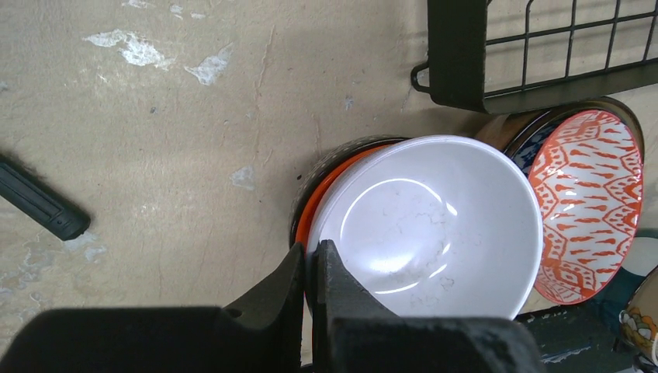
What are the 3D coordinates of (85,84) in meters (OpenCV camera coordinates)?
(-0.135, -0.057, 0.180)

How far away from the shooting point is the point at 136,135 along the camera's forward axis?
0.640ft

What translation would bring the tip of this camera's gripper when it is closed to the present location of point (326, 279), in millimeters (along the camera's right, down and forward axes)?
(5, 1, -51)

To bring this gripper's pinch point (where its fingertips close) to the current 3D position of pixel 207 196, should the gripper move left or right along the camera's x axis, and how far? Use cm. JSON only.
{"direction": "left", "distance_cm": 7.6}

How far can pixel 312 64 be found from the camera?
0.207 metres

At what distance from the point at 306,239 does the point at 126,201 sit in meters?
0.130

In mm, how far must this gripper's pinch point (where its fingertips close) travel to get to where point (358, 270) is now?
30

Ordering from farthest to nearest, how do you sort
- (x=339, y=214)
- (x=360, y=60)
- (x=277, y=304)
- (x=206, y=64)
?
(x=360, y=60) > (x=206, y=64) > (x=339, y=214) > (x=277, y=304)

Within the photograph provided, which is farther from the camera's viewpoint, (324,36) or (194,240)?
(194,240)

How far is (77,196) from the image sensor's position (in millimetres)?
198

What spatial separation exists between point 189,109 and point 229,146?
31 millimetres

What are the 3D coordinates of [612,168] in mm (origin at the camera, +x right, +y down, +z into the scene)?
(187, -14, 222)

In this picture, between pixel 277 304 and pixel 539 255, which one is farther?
pixel 539 255

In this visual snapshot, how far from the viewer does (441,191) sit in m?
0.159

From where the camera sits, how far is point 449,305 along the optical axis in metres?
0.173

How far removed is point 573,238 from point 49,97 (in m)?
0.341

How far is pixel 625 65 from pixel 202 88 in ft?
1.053

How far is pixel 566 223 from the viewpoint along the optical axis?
9.54 inches

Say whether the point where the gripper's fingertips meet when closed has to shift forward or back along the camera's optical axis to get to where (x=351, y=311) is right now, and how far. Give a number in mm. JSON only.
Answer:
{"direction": "back", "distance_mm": 114}

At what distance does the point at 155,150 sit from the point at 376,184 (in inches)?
5.47

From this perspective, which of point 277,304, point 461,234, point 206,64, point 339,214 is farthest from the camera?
point 206,64

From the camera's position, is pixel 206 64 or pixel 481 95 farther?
pixel 206 64

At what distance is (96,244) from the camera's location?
8.32 inches

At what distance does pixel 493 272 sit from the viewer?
0.165m

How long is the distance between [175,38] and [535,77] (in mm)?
251

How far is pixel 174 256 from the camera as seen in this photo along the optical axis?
22.8 centimetres

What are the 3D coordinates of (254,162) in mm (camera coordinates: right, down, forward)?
(-52, -18, 220)
